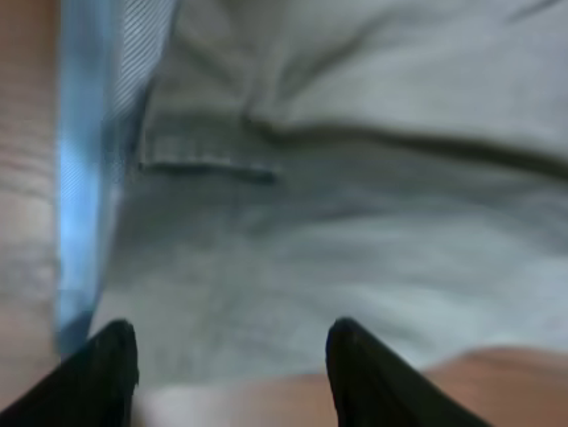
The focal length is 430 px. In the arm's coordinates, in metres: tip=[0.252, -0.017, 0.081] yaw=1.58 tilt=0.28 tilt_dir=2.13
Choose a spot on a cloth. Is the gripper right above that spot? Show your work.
Cloth: pixel (392, 180)
Where the gripper would land: (177, 205)
Error right in the image ≈ 0.102 m
Error up in the image ≈ 0.005 m
Image right, in the arm's axes = (cos(yaw), sin(yaw)) = (cos(1.58), sin(1.58)) = (-0.009, 1.000)
Image up, in the arm's axes = (-sin(yaw), cos(yaw)) = (-1.000, -0.009)
Move = error right × image right + error up × image up = 0.102 × (-0.009, 1.000) + 0.005 × (-1.000, -0.009) = (-0.006, 0.102) m
Target = tip + move = (0.252, -0.017) + (-0.006, 0.102) = (0.246, 0.085) m
Length of the move = √((-0.006)² + 0.102²) = 0.102 m
Lined up (within 0.02 m)? 0.102 ≥ 0.02, so no
